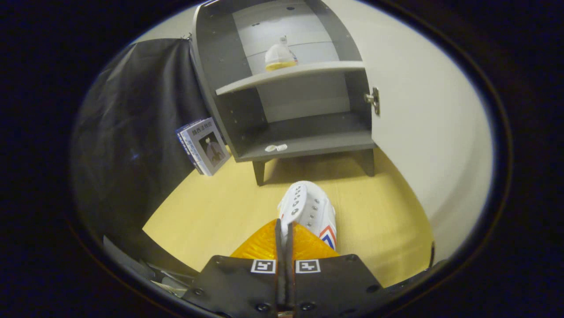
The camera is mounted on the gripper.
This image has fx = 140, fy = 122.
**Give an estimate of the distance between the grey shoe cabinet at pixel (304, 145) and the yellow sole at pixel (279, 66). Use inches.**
8.2 inches

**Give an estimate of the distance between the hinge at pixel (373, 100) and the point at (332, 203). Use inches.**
10.3 inches

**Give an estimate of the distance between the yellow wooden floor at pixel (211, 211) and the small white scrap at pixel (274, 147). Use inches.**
11.4 inches

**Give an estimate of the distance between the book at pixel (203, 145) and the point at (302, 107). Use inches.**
17.7 inches

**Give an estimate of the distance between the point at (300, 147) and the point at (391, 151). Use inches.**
7.5 inches

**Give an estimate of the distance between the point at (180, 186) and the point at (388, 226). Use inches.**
33.6 inches

